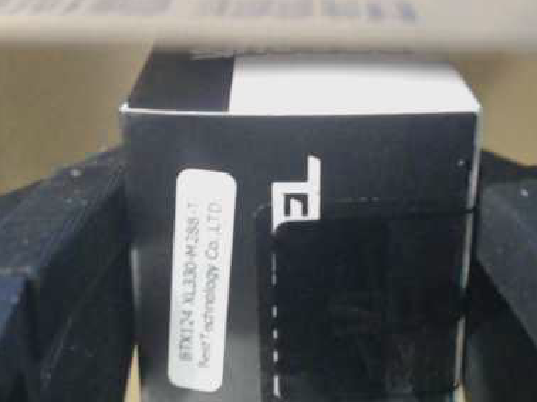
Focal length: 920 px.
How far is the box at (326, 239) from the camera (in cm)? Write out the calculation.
True size ≈ 4.6 cm
Edge pixels: (134, 237), (469, 241)
Size in the image = √((469 - 134)² + (241 - 237)²) = 335 px
Depth = focal length · true size / size in the image = 920 · 4.6 / 335 = 12.6 cm
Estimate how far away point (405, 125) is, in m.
0.120
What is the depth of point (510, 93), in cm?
20.4
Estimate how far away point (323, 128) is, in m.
0.120
